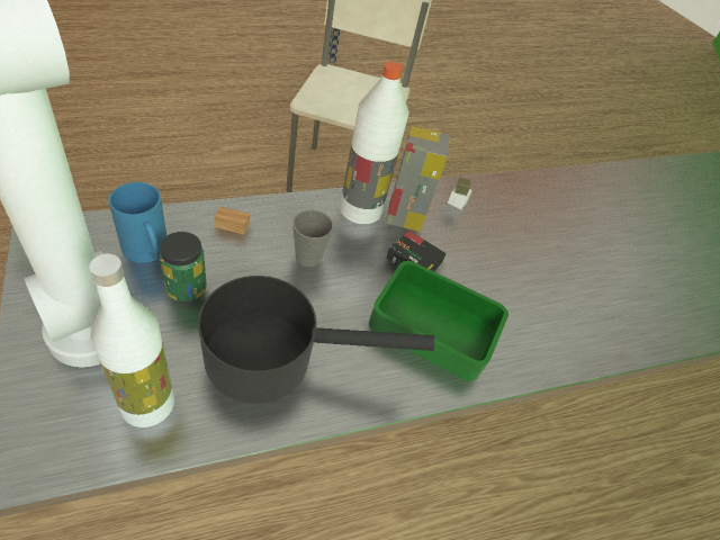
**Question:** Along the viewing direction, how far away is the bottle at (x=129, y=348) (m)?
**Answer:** 0.561 metres

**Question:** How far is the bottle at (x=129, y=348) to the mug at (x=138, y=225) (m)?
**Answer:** 0.322 metres

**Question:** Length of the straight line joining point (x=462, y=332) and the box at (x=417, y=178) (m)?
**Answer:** 0.289 metres

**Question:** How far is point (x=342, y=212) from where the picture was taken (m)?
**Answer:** 1.049 metres

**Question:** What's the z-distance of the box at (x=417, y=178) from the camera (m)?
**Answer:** 0.962 metres

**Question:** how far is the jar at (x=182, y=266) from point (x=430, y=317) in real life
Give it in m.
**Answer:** 0.425 metres

